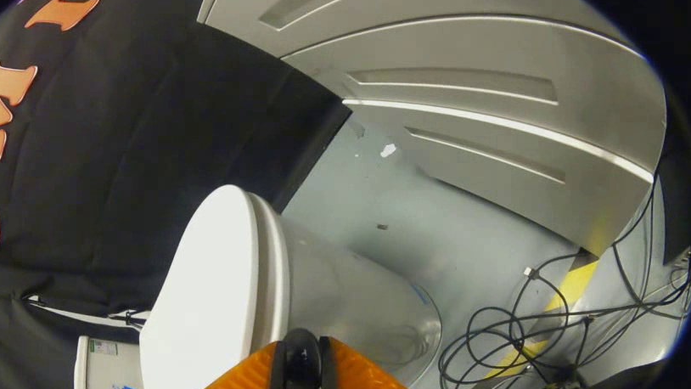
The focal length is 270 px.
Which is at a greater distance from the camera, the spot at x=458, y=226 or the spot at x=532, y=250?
The spot at x=458, y=226
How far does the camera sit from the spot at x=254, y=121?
1009 mm
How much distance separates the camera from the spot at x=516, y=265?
349 mm
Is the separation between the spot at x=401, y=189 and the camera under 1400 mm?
Yes
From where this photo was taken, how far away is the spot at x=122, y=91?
630 mm
